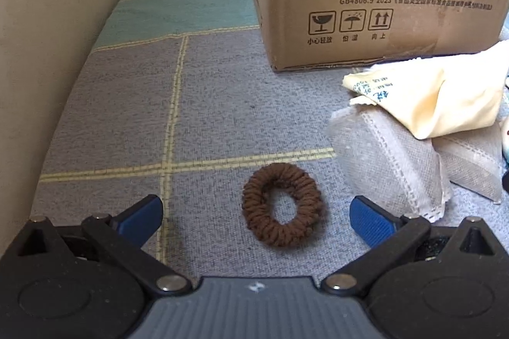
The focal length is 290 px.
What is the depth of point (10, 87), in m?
0.162
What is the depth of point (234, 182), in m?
0.167
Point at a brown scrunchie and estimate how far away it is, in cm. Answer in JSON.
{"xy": [288, 178], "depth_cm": 15.6}
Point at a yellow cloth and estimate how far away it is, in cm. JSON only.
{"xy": [438, 96], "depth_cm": 13.8}
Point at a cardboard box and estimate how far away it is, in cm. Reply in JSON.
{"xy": [318, 15], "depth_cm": 18.6}
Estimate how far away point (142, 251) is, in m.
0.073
